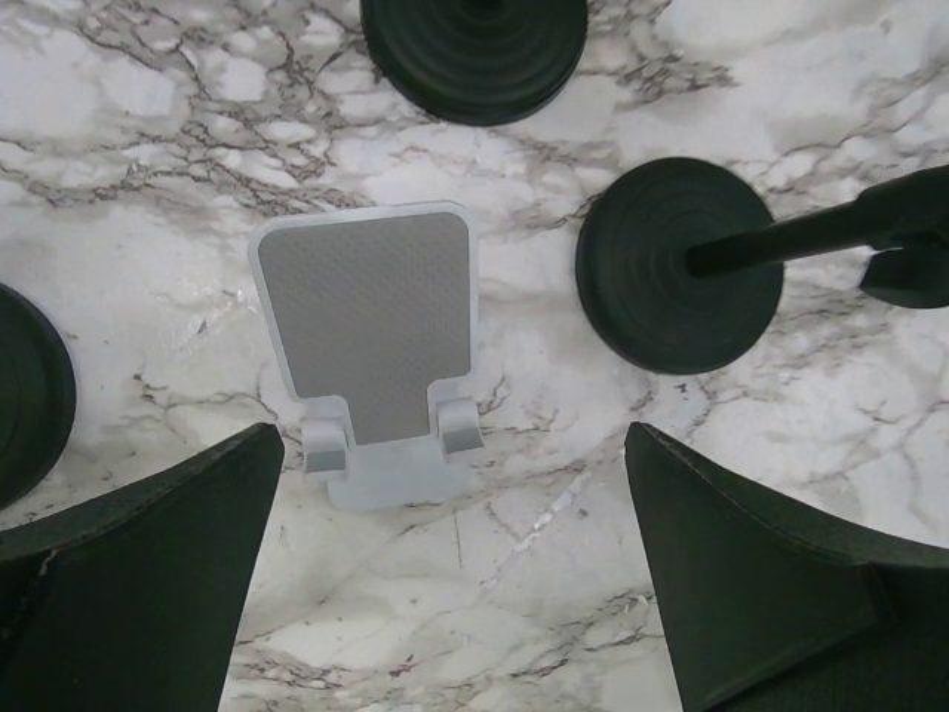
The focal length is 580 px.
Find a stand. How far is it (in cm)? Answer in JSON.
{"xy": [482, 63], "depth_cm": 27.4}
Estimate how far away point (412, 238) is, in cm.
16.7
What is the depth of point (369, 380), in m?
0.197
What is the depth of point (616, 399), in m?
0.302
